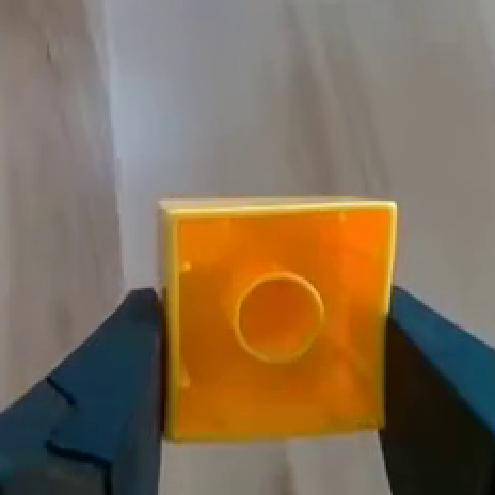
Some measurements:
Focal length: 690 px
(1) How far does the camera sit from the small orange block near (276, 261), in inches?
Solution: 3.7 inches
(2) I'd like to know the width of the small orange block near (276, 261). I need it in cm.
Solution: 2.9 centimeters
